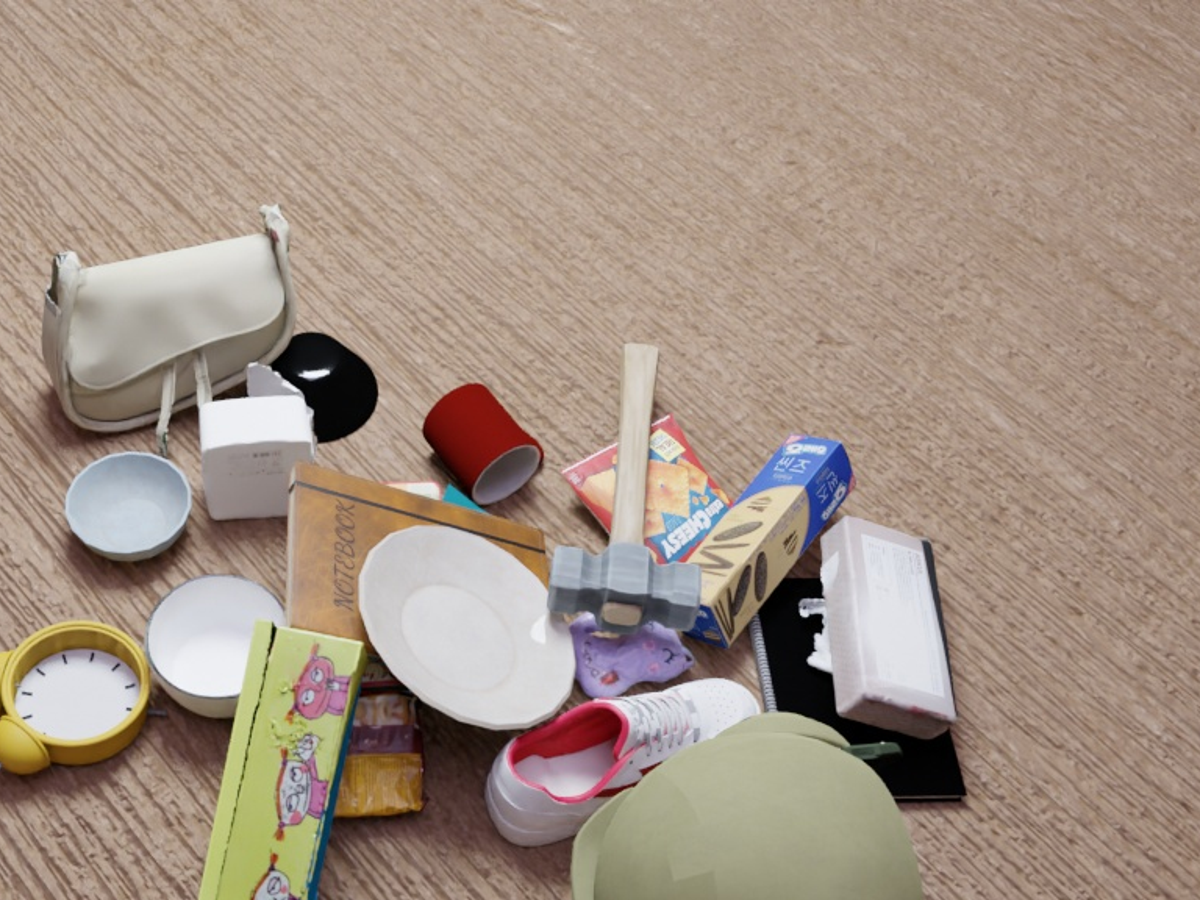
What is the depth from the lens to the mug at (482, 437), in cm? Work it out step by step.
Edge pixels: (438, 400), (521, 488)
Actual span across the line of sight ≈ 10.9 cm
Span in pixels = √((521 − 438)² + (488 − 400)²) = 121 px
Focal length ≈ 1430 px
Depth = focal length × actual span ÷ span in pixels = 1430 × 10.9 ÷ 121 = 128.8 cm
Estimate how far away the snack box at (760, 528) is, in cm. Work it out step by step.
Edge pixels: (839, 443), (689, 635)
Actual span across the line of sight ≈ 20.8 cm
Span in pixels = √((839 − 689)² + (635 − 443)²) = 244 px
Depth = focal length × actual span ÷ span in pixels = 1430 × 20.8 ÷ 244 = 121.9 cm
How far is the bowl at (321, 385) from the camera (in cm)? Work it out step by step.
Edge pixels: (298, 333), (359, 429)
Actual span across the line of sight ≈ 10.5 cm
Span in pixels = √((359 − 298)² + (429 − 333)²) = 114 px
Depth = focal length × actual span ÷ span in pixels = 1430 × 10.5 ÷ 114 = 131.7 cm
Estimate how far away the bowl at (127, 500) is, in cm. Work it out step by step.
Edge pixels: (63, 506), (192, 506)
Actual span across the line of sight ≈ 11.0 cm
Span in pixels = 192 − 63 = 129 px
Depth = focal length × actual span ÷ span in pixels = 1430 × 11.0 ÷ 129 = 121.9 cm
